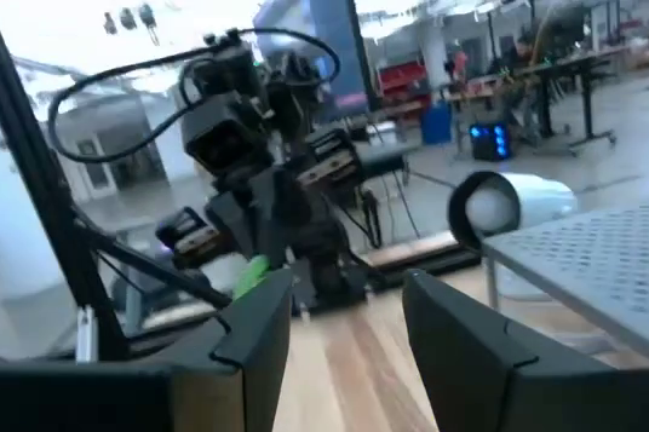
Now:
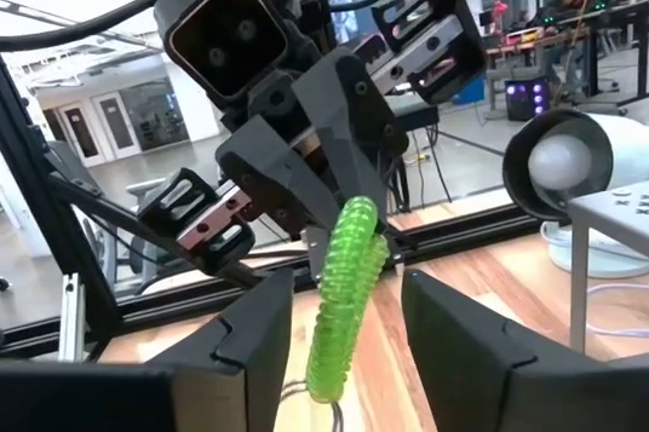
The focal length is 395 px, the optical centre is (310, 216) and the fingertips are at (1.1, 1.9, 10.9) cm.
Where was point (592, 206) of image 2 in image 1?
[494, 244]
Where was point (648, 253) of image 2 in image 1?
[529, 280]
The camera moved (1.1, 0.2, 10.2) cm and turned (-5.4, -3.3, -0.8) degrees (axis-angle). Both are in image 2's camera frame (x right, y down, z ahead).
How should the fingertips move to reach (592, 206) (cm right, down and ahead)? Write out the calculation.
Match in image 1: (494, 244)
Lens distortion: small
Without the rotation = (494, 244) rotated by (5.4, 3.3, 0.8) degrees = (522, 210)
Shift in x = 522 - 592 = -70 px
Pixels from centre = 522 - 310 = 212 px
Depth = (focal length * move right - pixels from centre * move ahead) / shift = (395 * 1.1 - 212 * 10.2) / (-70) = (434.5 - 2162.4) / (-70) = -1727.9 / (-70) = 24.7 cm
Right of the camera ≈ 17.9 cm
Down from the camera ≈ -0.7 cm
Offset = (right, down, depth) - fingertips = (17.9, -0.7, 24.7) - (1.1, 1.9, 10.9) = (16.8, -2.6, 13.8) cm
Would the fingertips close on that exact spot? no
